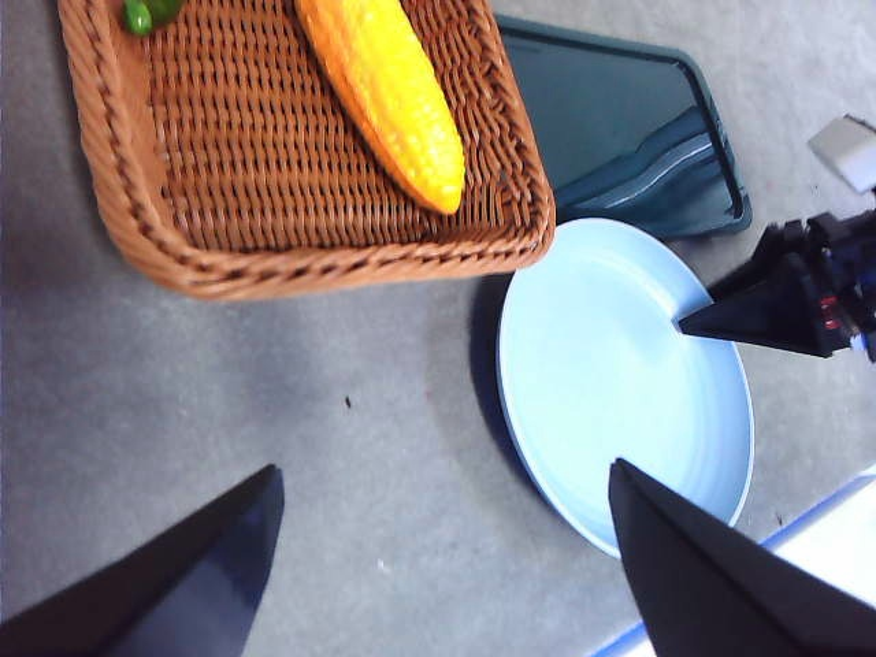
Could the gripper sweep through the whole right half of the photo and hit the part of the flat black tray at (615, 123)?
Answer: yes
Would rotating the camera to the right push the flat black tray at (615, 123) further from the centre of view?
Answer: no
